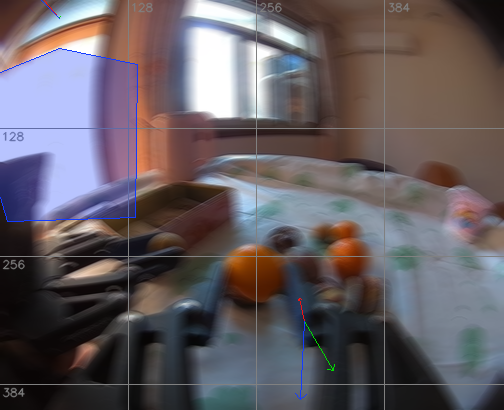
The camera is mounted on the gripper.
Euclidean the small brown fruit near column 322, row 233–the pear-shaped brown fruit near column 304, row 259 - 102 millimetres
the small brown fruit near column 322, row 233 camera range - 243 millimetres
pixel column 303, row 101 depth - 2017 millimetres
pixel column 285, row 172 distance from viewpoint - 488 millimetres
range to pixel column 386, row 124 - 1769 millimetres
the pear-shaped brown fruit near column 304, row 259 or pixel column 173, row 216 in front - the pear-shaped brown fruit near column 304, row 259
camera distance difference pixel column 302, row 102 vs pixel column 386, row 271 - 1830 millimetres
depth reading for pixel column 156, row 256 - 127 millimetres
